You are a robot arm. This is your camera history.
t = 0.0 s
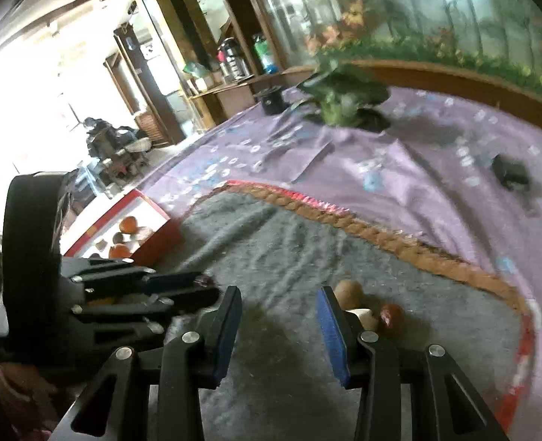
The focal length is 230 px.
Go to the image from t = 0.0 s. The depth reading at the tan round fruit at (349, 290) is 14 cm.
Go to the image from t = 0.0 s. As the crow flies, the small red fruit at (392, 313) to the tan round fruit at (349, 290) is 3 cm.
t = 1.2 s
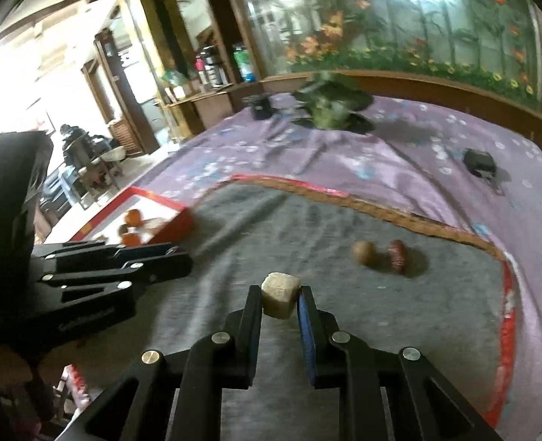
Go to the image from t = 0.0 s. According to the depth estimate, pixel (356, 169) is 26 cm from the camera.
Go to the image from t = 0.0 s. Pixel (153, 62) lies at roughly 293 cm from the camera.
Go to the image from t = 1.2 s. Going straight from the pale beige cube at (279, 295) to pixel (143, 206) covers 36 cm.
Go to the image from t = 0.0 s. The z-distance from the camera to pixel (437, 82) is 73 cm.
